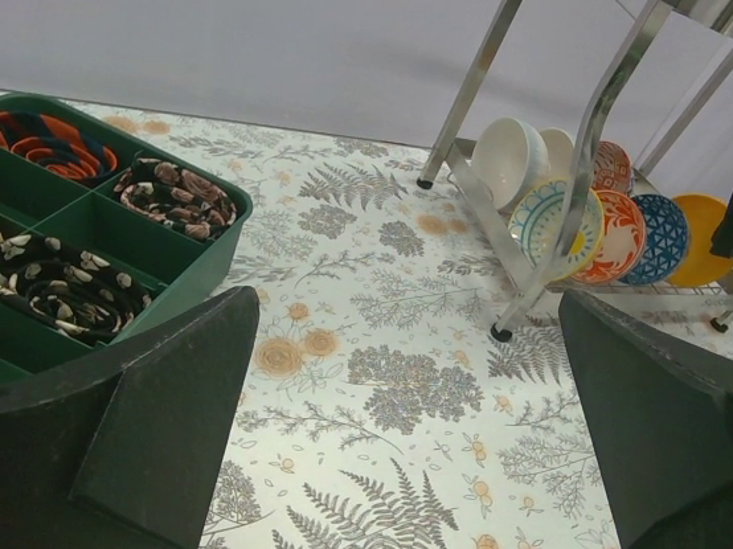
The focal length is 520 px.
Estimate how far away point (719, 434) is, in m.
0.074
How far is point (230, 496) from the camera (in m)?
0.349
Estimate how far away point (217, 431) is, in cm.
12.1
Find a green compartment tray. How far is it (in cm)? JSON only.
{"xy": [201, 269], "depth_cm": 40.3}
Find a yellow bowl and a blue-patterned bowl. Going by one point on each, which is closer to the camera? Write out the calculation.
Yellow bowl: at (701, 269), depth ~ 66.9 cm
Blue-patterned bowl: at (668, 238), depth ~ 60.4 cm
Compare the depths: 60.4 < 66.9
Closer: blue-patterned bowl
